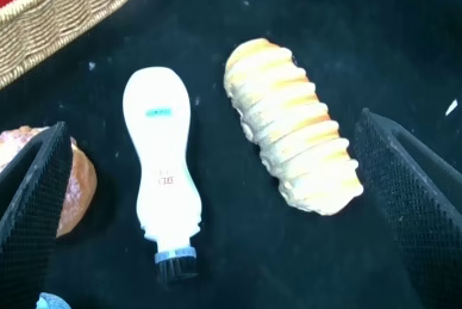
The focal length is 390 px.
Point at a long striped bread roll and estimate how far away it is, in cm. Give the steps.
Location: (288, 125)
Edges: (241, 45), (339, 209)
Size in the image = √((339 - 241)² + (209 - 45)²) = 191 px
Real size ≈ 14.3 cm
Depth = focal length × real size / size in the image = 390 × 14.3 / 191 = 29.2 cm
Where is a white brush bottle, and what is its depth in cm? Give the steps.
Location: (156, 98)
Edges: (151, 67), (180, 278)
Size in the image = √((180 - 151)² + (278 - 67)²) = 213 px
Real size ≈ 14.8 cm
Depth = focal length × real size / size in the image = 390 × 14.8 / 213 = 27.1 cm
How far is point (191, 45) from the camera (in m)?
0.34
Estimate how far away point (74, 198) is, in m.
0.23
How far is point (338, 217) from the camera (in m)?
0.29
